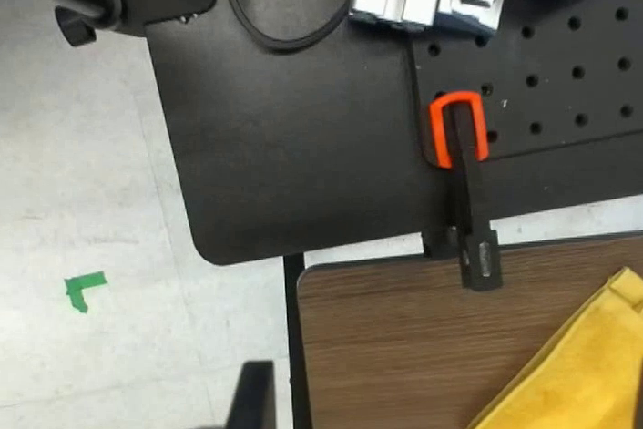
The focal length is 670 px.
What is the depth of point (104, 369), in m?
1.285
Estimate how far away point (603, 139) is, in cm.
38.5
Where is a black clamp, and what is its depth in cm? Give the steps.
Pixel: (465, 242)
Endpoints: (444, 95), (465, 288)
Size in pixels = sqrt((465 - 444)^2 + (288 - 95)^2) = 194 px
True size: about 10.5 cm
Depth = focal length * true size / size in pixels = 670 * 10.5 / 194 = 36.3 cm
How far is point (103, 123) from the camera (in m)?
1.145
